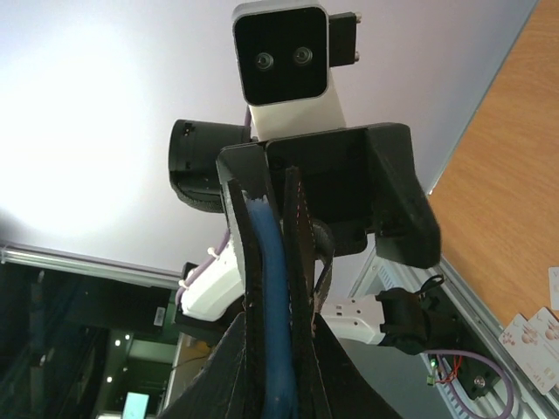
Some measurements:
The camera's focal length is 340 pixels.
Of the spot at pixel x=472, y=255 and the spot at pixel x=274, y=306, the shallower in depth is the spot at pixel x=274, y=306.
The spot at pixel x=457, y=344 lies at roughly twenty-one inches from the camera.
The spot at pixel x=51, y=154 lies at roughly twenty-six inches from the camera.
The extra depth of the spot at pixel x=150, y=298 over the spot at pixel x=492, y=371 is seventeen inches.
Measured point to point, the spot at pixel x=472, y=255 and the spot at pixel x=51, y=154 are thirty-one inches apart.
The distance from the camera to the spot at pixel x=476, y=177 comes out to twenty-three inches.
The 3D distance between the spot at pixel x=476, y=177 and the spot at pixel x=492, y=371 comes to twelve inches.
